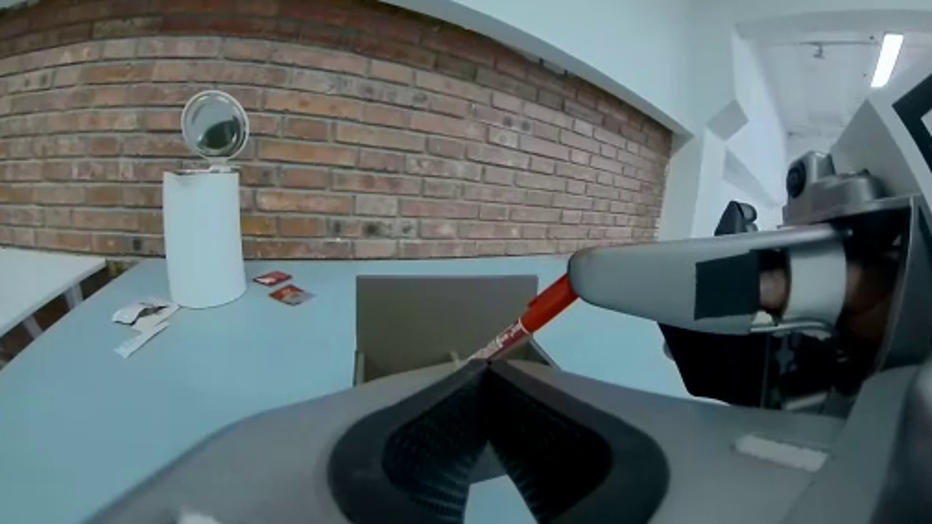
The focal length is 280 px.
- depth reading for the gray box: 199 mm
